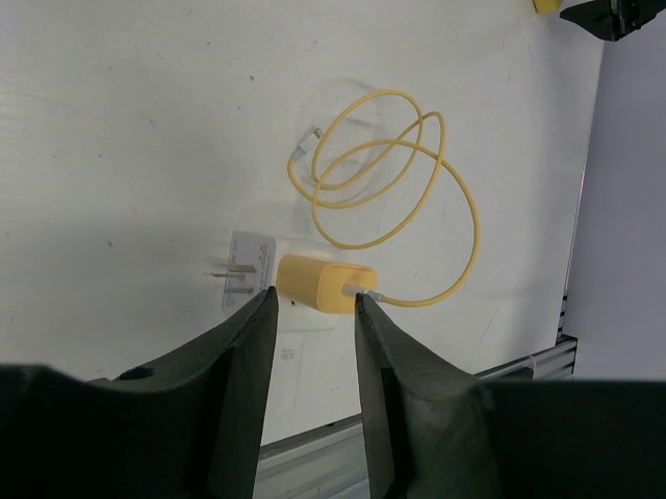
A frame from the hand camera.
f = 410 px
the yellow charger block at pixel (310, 281) sideways distance from gripper (cm): left by 0.6
remaining stroke from the gripper tips to the yellow charger block at pixel (310, 281) (cm): 4.7
